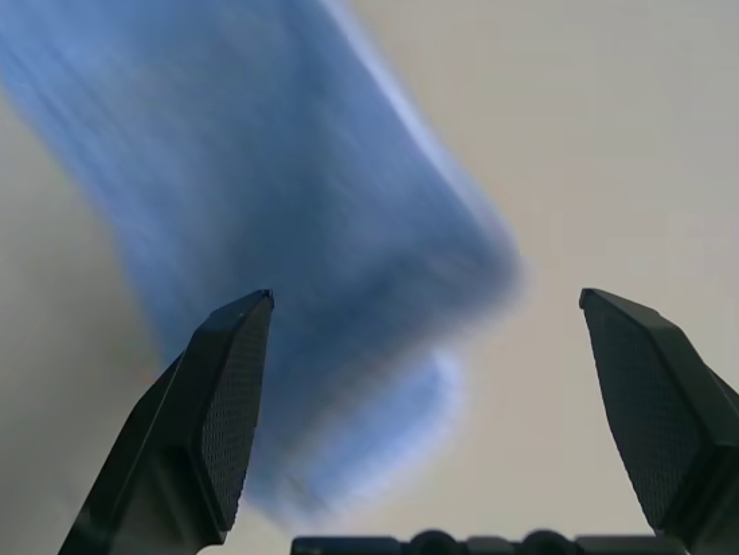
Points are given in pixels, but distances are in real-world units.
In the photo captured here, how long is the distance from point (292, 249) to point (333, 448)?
0.080 m

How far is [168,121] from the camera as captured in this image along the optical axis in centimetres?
20.1

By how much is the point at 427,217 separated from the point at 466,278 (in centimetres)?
3.1

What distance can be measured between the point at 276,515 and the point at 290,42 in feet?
0.611

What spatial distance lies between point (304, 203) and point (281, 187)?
0.035 feet

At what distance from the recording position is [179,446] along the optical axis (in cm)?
7.9

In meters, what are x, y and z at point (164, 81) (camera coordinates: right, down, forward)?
(-0.077, -0.074, 0.201)

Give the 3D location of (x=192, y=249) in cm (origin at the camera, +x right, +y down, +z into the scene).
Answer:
(-6.7, -1.1, 20.2)

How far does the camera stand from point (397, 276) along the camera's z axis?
21.6 cm

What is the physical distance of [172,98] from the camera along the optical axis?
0.660 feet

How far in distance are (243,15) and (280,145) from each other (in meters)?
0.053

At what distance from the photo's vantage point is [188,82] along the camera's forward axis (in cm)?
20.2

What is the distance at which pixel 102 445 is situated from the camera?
7.67 inches

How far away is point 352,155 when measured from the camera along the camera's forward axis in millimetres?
214

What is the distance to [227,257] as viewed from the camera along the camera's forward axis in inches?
8.03

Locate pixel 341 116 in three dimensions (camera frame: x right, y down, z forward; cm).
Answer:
(-1.1, -6.5, 21.3)

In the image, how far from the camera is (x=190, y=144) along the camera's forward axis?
202mm

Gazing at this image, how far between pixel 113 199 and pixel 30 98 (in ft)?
0.150
